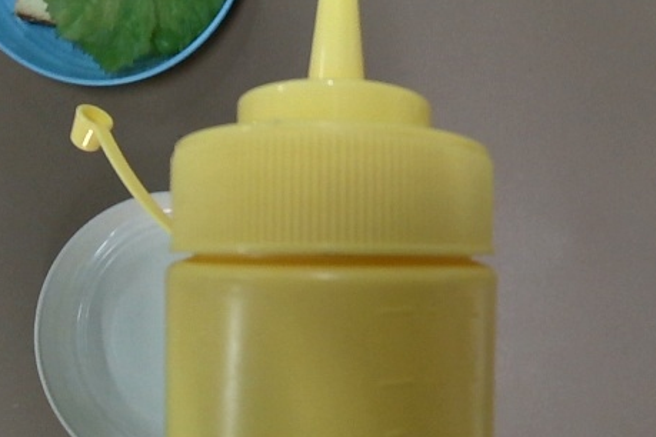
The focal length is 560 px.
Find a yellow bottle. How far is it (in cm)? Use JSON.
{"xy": [330, 300], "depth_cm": 7.2}
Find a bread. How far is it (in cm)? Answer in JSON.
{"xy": [29, 3], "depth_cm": 35.9}
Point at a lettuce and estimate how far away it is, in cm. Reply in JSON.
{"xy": [130, 0], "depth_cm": 33.9}
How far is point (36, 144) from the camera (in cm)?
38.1
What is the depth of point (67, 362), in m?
0.376
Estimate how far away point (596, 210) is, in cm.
37.1
